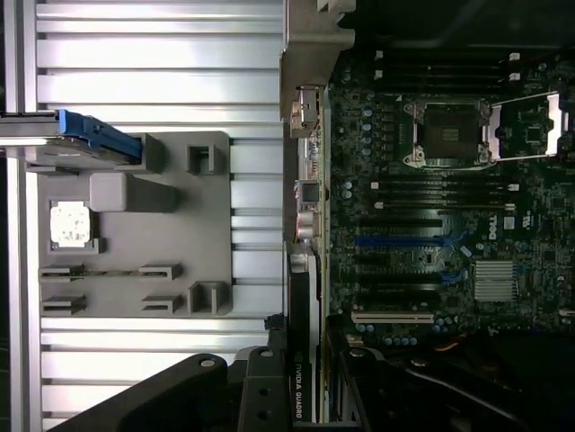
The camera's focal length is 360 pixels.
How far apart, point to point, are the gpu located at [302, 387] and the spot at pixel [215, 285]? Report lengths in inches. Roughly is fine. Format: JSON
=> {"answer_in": 10}
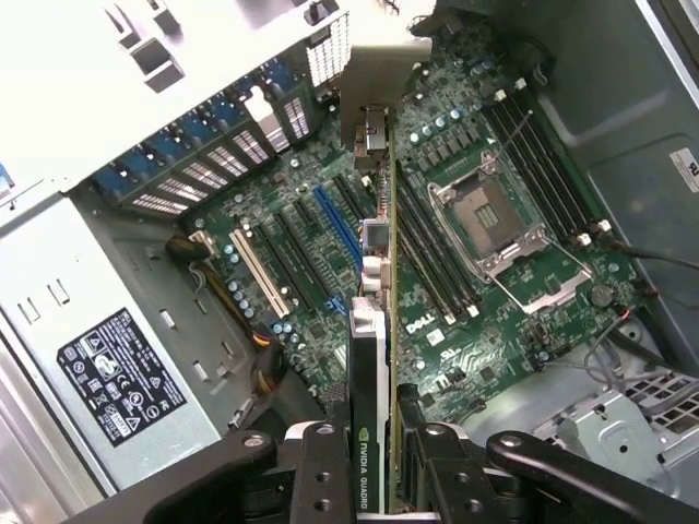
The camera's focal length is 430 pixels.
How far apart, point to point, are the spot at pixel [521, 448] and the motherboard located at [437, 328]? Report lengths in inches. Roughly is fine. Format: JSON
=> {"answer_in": 11}
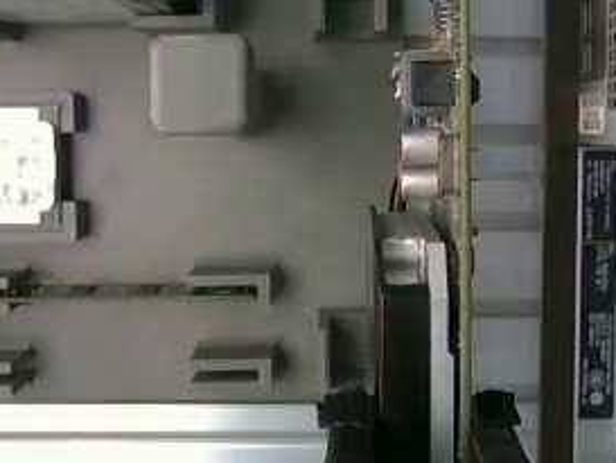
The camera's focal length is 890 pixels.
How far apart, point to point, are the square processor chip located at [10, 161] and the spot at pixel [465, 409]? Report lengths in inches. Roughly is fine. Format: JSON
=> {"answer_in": 12}
